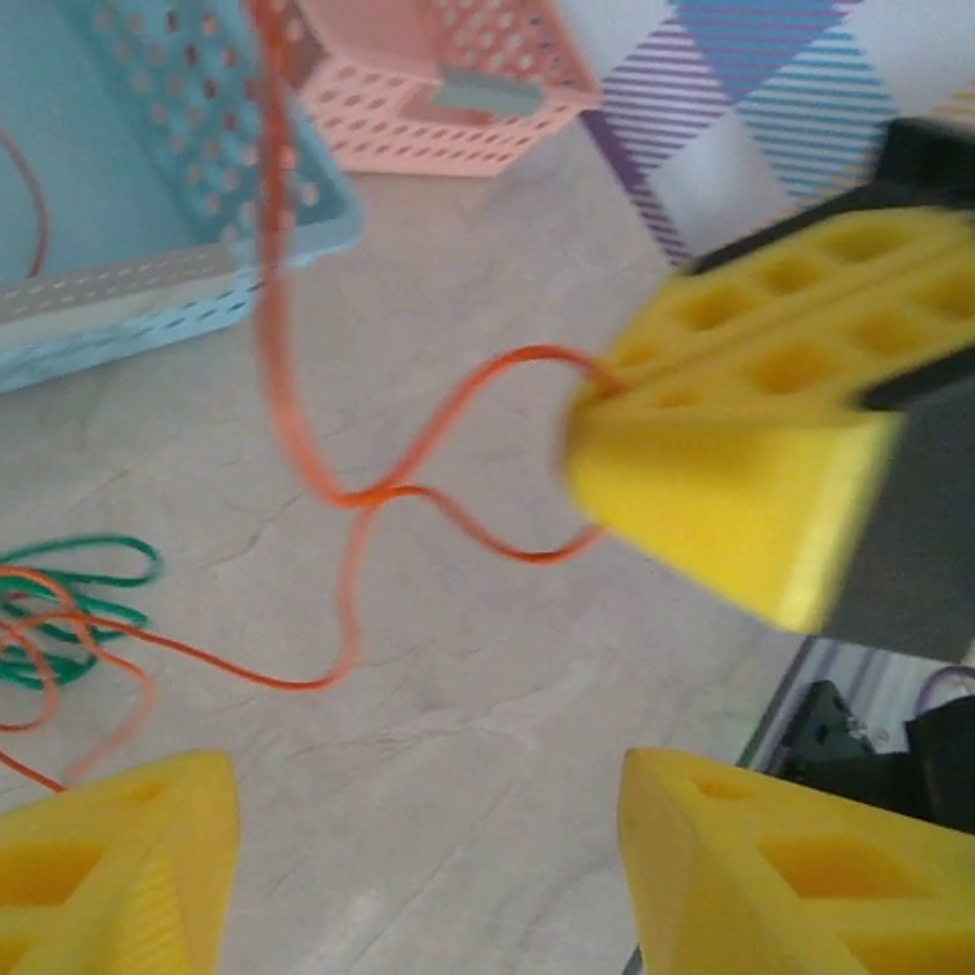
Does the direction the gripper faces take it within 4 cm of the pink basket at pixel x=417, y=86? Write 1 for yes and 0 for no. 0
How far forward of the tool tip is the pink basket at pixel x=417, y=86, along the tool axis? 32.6 cm.
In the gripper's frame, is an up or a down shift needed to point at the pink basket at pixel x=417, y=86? Up.
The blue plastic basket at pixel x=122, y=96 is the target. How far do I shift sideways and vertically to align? Left: 12.5 cm and up: 7.5 cm.
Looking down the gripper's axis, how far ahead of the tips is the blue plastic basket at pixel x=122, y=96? 30.3 cm.
